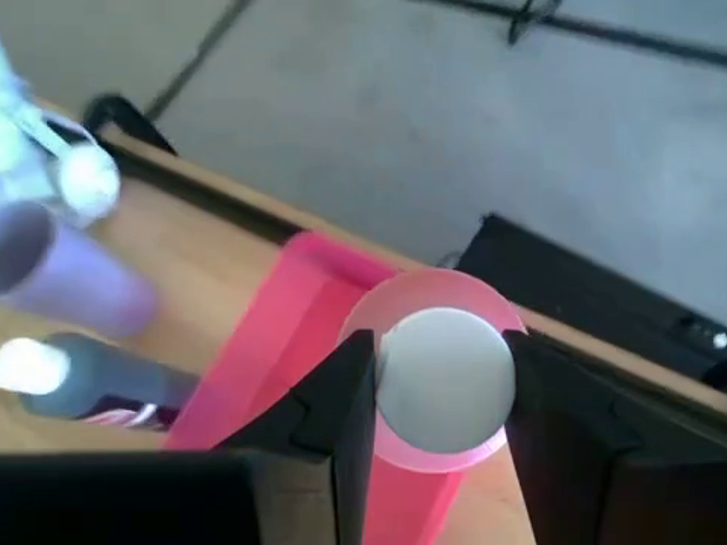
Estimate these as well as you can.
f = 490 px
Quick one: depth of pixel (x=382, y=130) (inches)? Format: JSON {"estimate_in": 60.0}
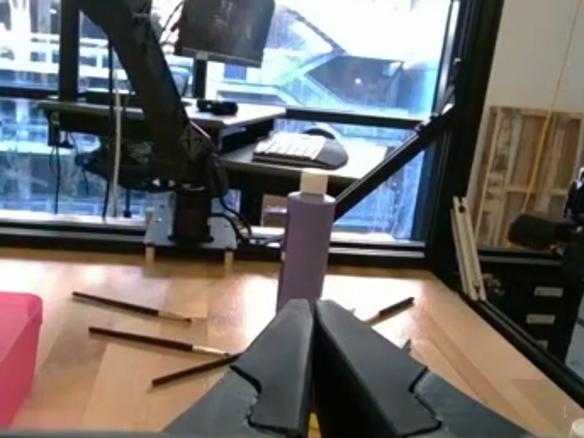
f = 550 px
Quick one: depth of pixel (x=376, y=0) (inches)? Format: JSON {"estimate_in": 130.5}
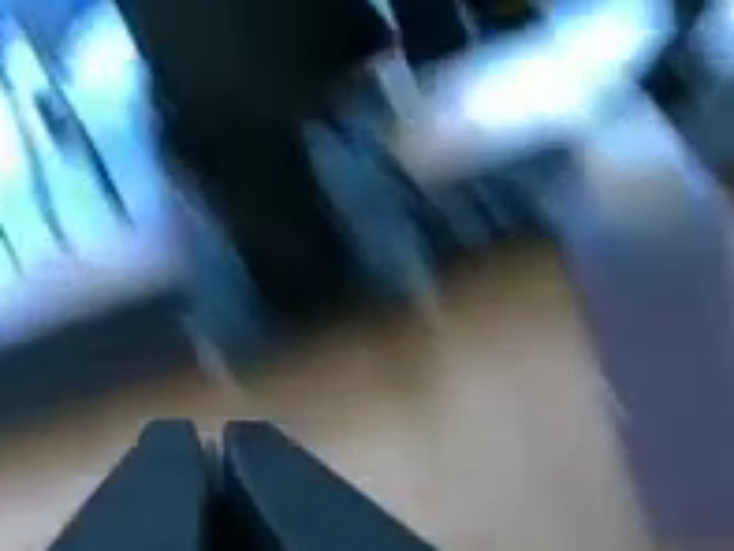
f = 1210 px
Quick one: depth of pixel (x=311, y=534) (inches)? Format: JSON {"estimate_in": 3.2}
